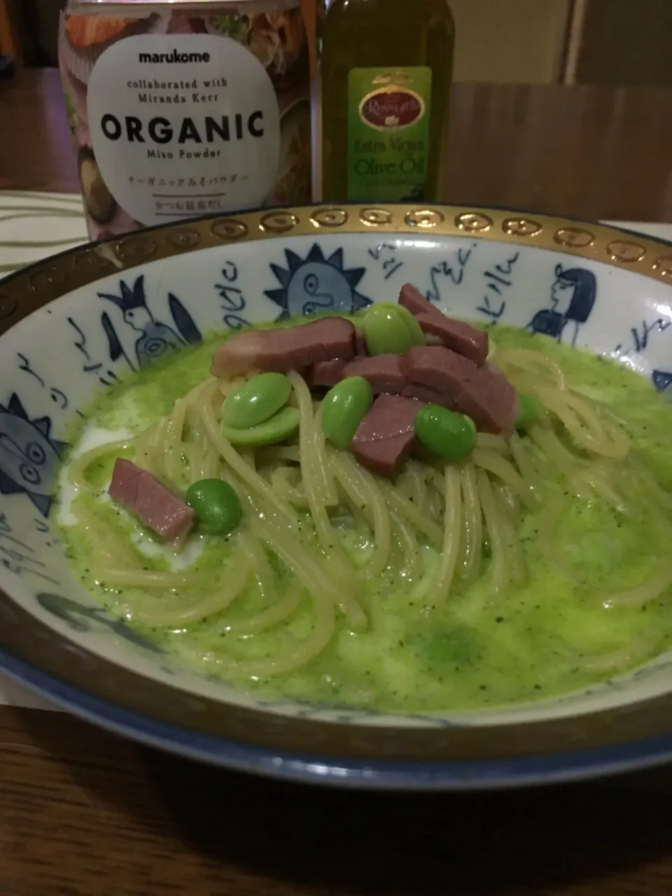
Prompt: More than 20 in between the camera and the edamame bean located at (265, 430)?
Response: no

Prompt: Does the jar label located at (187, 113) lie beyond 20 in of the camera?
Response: no

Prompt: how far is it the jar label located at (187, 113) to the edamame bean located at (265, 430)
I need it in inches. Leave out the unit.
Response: 4.3

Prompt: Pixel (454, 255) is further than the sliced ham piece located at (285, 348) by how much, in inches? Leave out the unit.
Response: 2.7

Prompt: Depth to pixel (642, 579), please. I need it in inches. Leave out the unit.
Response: 11.3

